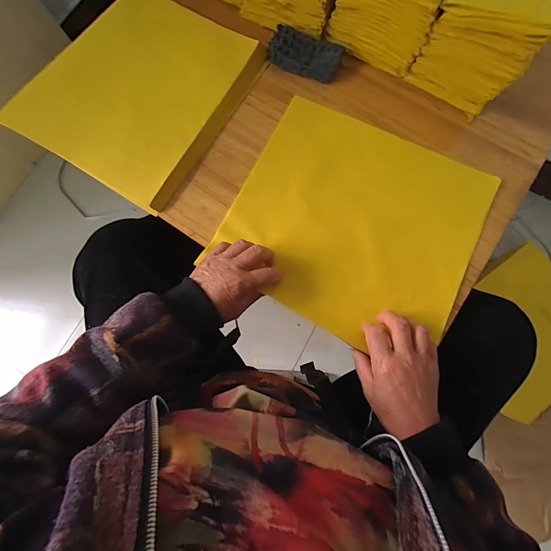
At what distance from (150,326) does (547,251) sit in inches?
39.94

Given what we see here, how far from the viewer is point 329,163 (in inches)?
16.43

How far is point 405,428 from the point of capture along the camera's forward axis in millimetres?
299

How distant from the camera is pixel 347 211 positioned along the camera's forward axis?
1.321 ft

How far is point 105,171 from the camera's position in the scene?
1.396ft

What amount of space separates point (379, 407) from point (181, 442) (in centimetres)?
20.8

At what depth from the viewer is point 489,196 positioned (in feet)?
1.304

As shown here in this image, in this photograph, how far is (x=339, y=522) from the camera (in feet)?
0.626

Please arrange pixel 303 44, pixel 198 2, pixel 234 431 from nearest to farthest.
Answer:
pixel 234 431 → pixel 303 44 → pixel 198 2

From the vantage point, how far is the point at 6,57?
2.738 feet

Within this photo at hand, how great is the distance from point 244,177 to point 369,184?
176 mm

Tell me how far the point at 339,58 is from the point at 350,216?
240 mm

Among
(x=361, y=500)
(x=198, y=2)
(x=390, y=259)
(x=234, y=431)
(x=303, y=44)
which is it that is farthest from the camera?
(x=198, y=2)

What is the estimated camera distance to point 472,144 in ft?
1.360

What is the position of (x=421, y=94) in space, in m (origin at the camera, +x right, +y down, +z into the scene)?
(0.219, -0.271, 0.436)

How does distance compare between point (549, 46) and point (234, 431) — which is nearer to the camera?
point (234, 431)

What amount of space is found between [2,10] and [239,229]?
37.14 inches

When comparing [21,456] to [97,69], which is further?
[97,69]

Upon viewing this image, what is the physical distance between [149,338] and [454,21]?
0.495 meters

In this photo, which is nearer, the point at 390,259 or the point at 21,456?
the point at 21,456

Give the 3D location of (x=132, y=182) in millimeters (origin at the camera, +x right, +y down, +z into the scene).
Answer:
(-199, -130, 422)

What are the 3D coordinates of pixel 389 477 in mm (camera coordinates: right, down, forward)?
(91, 161, 237)

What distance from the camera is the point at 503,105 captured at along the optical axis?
42.0 centimetres
